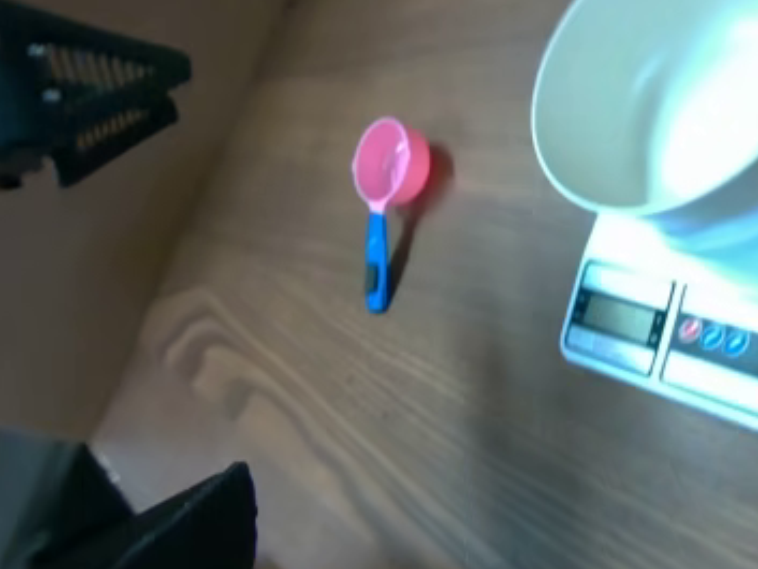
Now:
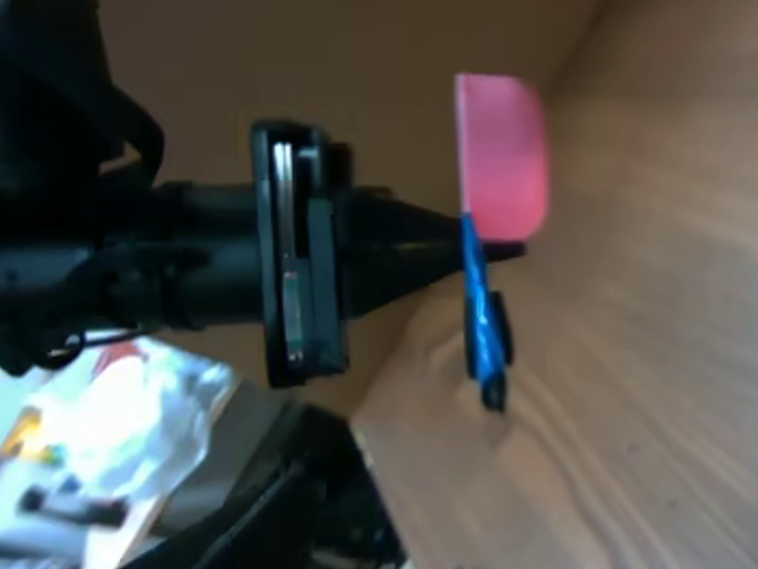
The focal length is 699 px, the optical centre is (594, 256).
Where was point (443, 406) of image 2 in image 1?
[182, 398]
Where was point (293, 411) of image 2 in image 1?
[49, 480]
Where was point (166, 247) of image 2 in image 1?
out of view
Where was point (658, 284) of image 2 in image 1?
[359, 233]
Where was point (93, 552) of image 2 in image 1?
out of view
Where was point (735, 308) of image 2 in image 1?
[420, 237]
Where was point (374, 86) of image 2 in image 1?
hidden
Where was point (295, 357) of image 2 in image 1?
moved
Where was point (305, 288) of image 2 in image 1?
out of view
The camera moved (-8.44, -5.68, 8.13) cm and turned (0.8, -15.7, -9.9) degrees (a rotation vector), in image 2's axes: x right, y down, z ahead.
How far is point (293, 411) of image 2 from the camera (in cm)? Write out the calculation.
Match in image 1: (49, 480)
Lens distortion: too large to triangulate
Depth by eye ≈ 223.4 cm
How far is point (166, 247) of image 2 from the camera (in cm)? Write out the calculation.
Match in image 1: out of view, so can't triangulate
Depth by eye ≈ 24.8 cm
